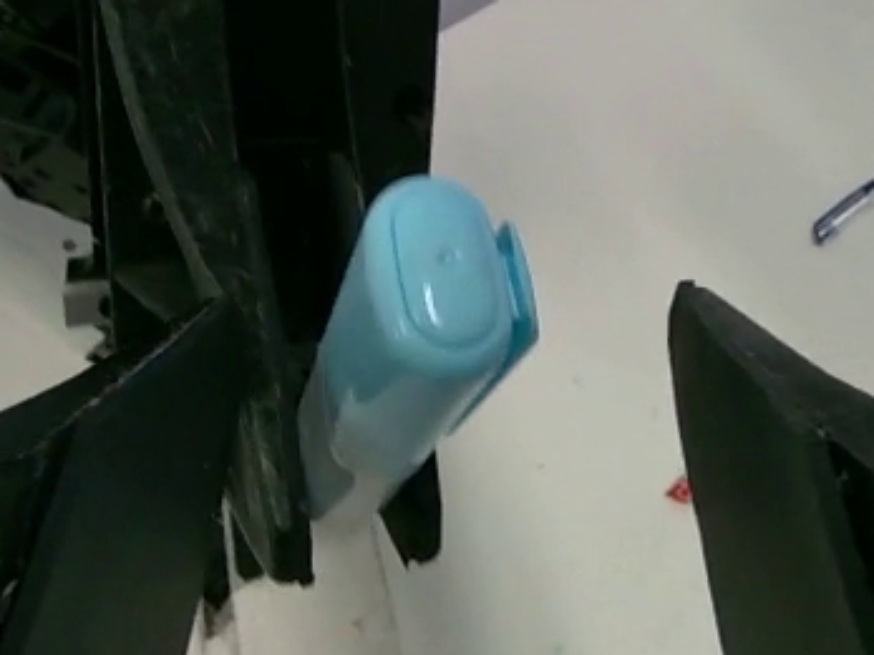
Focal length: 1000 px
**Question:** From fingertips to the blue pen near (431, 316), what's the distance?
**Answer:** 1.6 in, roughly.

